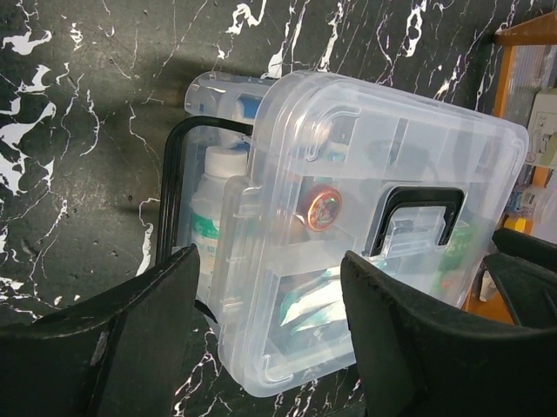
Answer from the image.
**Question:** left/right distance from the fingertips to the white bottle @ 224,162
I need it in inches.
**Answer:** 1.2 inches left

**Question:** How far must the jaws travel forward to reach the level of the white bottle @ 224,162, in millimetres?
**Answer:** ~87 millimetres

